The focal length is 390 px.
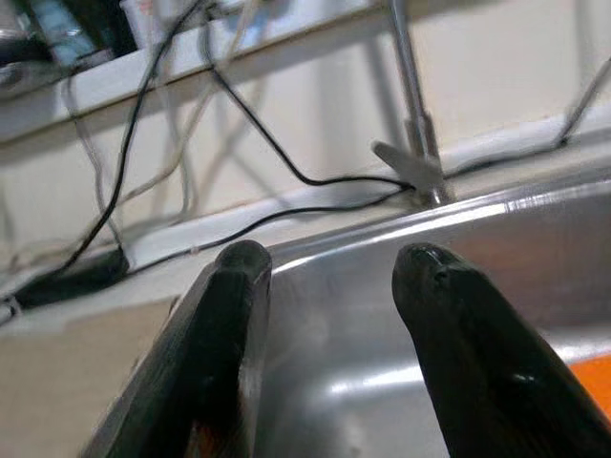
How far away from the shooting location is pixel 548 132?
41.6cm

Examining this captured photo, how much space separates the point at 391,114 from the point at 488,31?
0.412ft

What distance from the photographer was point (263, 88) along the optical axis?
0.42 meters

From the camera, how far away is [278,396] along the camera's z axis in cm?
37.5

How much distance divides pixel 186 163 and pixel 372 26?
0.26 metres

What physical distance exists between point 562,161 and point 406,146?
0.16m

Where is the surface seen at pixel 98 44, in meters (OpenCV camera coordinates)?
(-0.225, -0.200, 0.404)

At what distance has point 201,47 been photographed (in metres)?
0.39

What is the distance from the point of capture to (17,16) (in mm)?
395

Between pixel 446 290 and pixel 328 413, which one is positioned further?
pixel 328 413

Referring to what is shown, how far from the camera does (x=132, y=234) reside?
0.50 meters

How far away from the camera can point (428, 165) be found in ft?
1.14

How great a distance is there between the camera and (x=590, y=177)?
341 mm

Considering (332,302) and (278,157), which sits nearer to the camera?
(332,302)

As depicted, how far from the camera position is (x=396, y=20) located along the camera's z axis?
33.3 centimetres

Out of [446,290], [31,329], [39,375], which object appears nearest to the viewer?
[446,290]

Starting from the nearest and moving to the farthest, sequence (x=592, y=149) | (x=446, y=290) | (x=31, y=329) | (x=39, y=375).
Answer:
(x=446, y=290) < (x=39, y=375) < (x=592, y=149) < (x=31, y=329)

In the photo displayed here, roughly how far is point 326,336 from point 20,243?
0.45 metres

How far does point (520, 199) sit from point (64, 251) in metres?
0.55

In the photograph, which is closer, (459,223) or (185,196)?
(459,223)

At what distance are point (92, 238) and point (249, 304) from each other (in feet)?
1.50

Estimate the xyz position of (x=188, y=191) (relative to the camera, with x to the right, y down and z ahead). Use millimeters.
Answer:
(-149, -47, 478)

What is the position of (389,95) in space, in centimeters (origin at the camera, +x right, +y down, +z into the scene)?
(9.5, -14.8, 42.1)
